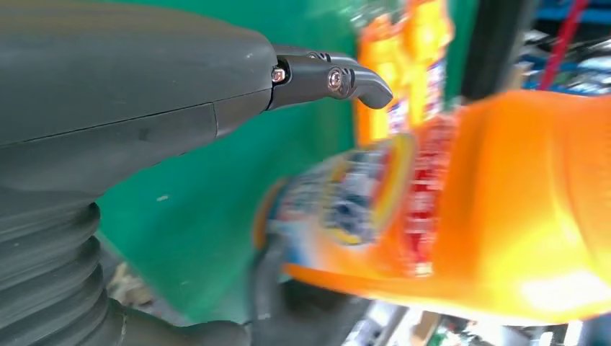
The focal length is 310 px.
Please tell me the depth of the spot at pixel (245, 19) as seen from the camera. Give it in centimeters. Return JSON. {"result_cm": 24.1}
